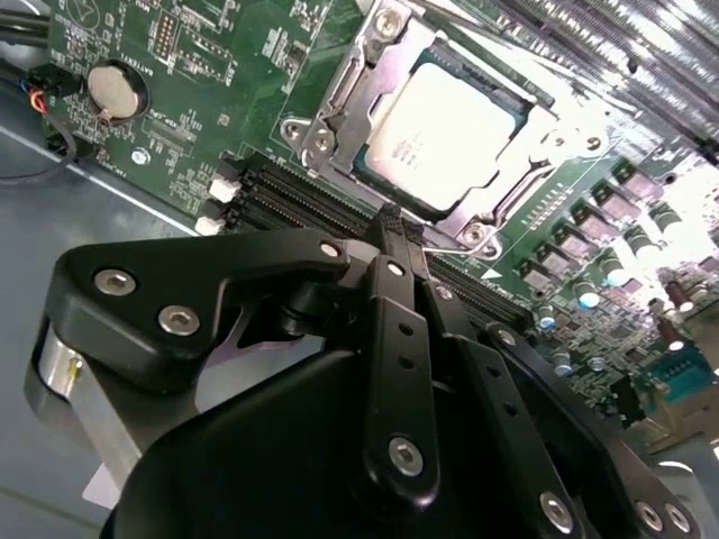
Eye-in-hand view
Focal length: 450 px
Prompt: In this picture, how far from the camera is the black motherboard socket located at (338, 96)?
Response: Roughly 6.1 inches from the viewpoint.

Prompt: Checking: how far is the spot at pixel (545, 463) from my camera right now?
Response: 2.9 inches from the camera.

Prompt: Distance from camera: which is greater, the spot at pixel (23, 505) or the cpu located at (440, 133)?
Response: The cpu located at (440, 133) is more distant.

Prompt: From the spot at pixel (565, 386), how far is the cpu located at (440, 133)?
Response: 3.6 inches

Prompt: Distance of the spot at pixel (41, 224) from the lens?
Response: Maybe 6.5 inches.

